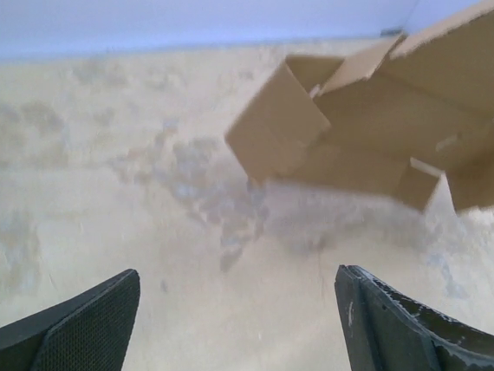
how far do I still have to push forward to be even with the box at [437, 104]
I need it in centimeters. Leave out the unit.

15.6

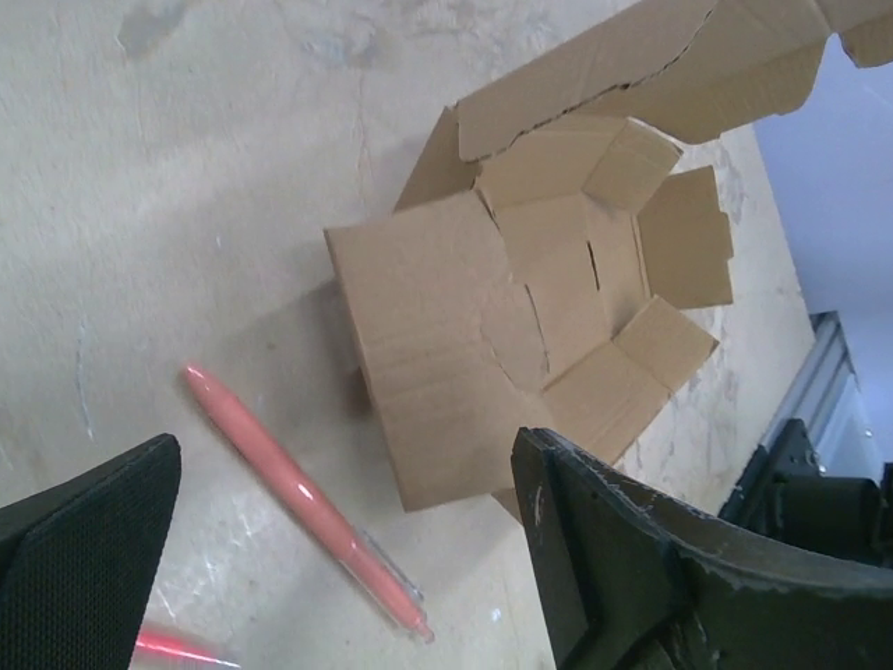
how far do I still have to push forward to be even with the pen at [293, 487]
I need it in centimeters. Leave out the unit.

2.1

